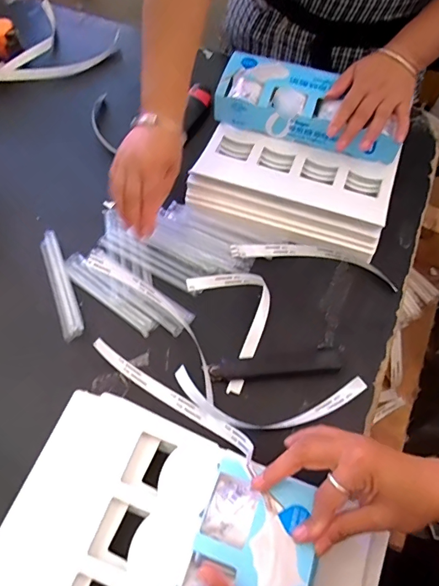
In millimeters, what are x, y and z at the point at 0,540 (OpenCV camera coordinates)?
(-192, 217, 387)

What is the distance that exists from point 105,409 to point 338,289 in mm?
328

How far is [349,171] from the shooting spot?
637 mm

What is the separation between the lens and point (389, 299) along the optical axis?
0.567 metres

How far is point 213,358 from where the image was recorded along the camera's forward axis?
0.523 meters

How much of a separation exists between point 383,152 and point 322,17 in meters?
0.215

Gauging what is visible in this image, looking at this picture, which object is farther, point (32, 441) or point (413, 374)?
point (413, 374)

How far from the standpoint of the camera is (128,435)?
0.439 meters

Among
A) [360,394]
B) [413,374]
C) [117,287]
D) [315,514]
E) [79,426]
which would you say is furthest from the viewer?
[413,374]

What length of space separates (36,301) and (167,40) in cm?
35.8

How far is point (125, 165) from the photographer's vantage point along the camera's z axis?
0.517 meters

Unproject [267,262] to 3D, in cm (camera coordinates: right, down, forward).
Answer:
(6.2, -4.0, 57.6)

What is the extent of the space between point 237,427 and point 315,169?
0.387m

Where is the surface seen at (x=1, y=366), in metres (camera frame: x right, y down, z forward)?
(-0.244, 0.082, 0.494)

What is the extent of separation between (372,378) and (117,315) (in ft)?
1.033

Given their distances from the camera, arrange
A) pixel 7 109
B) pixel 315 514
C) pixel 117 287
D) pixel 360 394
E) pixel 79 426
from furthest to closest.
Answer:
pixel 7 109, pixel 117 287, pixel 360 394, pixel 79 426, pixel 315 514

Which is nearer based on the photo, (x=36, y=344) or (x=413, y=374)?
(x=36, y=344)

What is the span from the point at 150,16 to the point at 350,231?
35.3 cm

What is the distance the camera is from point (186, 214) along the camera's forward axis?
60.4cm

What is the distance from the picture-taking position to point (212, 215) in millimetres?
602

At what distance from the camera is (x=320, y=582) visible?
435 mm

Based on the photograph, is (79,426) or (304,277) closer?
(79,426)

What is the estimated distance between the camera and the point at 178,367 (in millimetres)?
514
